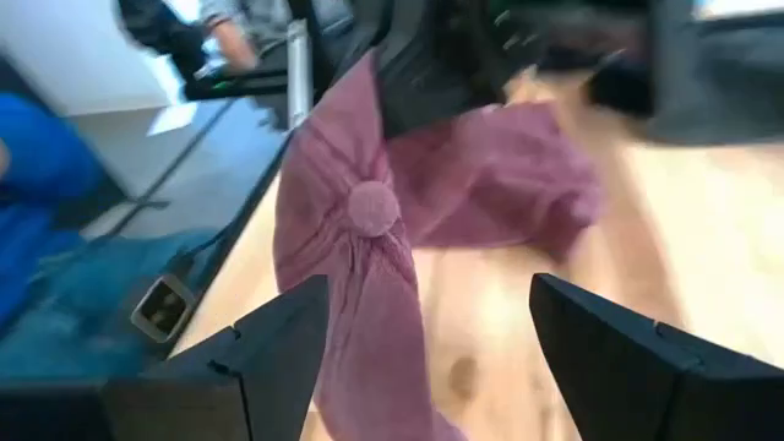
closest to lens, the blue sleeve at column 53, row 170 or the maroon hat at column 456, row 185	The maroon hat.
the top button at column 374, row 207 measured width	0.018 metres.
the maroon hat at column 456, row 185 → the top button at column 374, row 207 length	0.227 metres.
